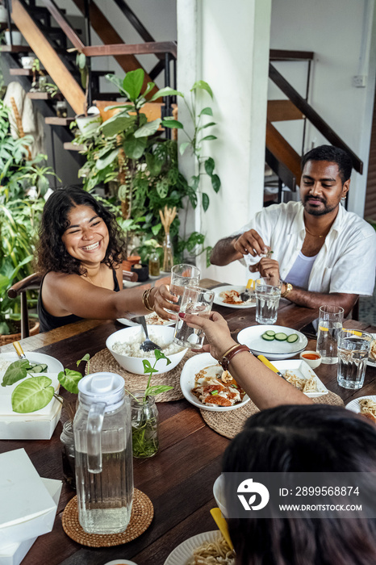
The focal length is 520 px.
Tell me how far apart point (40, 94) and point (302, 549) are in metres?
5.31

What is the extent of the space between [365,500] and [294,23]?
5726mm

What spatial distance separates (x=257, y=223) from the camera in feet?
8.93

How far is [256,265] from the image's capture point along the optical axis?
84.7 inches

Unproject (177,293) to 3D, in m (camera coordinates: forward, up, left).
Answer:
(1.58, -0.03, 0.03)

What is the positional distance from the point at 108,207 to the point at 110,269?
2.50 meters

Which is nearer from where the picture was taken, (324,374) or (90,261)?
(324,374)

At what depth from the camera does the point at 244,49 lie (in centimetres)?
342

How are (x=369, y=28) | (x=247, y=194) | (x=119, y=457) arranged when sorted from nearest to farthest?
(x=119, y=457), (x=247, y=194), (x=369, y=28)

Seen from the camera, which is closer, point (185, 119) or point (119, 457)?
point (119, 457)

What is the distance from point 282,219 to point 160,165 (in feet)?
5.35

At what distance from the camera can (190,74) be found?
3.79 metres

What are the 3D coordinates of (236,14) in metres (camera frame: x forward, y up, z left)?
(3.39, 1.74, -0.31)

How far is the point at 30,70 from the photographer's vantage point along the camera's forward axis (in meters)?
5.23

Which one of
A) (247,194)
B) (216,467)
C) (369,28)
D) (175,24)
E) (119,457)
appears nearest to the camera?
(119,457)

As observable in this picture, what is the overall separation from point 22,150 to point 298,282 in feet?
11.3

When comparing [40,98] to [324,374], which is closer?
[324,374]

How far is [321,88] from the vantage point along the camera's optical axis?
17.4ft

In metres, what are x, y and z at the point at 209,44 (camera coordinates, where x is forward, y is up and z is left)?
(3.64, 1.65, -0.15)

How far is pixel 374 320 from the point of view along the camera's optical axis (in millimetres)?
4289

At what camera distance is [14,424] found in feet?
3.98

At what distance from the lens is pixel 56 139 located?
668 cm

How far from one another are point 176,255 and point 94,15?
3612mm
